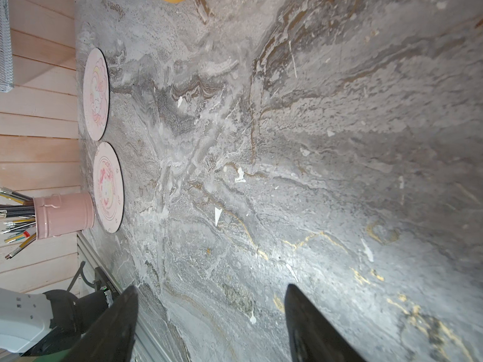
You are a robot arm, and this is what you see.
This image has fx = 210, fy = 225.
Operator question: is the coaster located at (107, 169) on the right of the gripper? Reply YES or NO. NO.
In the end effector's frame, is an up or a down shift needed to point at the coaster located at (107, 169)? Down.
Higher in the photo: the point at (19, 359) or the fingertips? The fingertips.
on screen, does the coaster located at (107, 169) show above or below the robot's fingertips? Above.
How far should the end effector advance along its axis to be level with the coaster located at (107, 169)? 34.3 centimeters.
